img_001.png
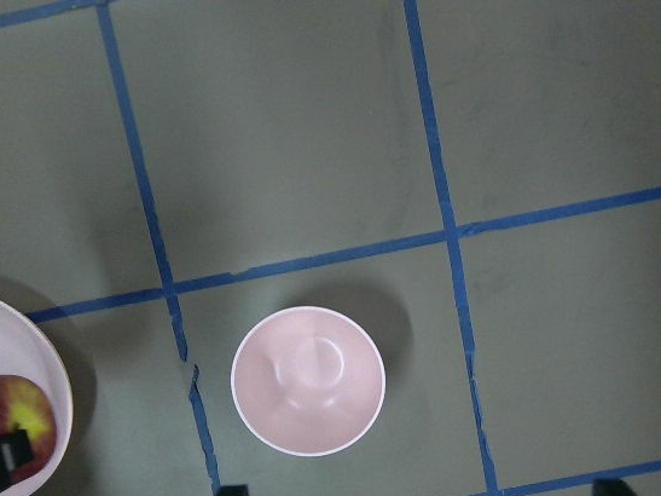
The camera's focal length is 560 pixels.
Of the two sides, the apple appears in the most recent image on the left.
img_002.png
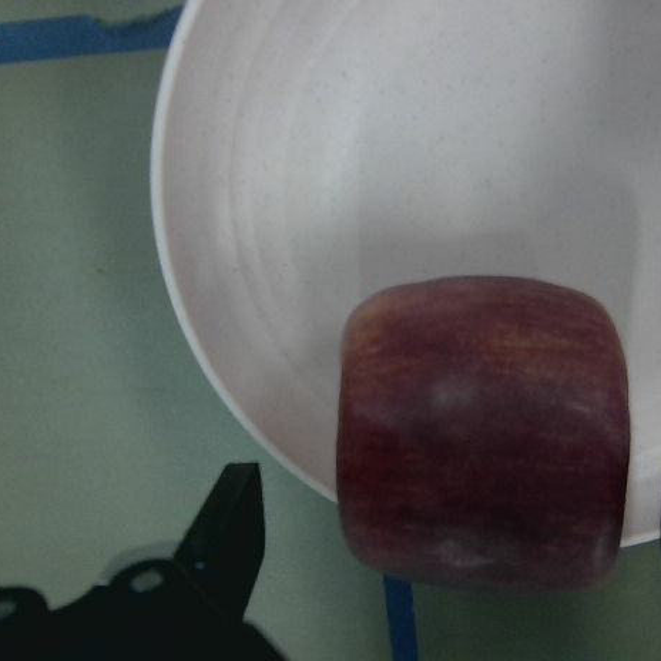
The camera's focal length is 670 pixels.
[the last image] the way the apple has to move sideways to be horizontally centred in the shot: left.
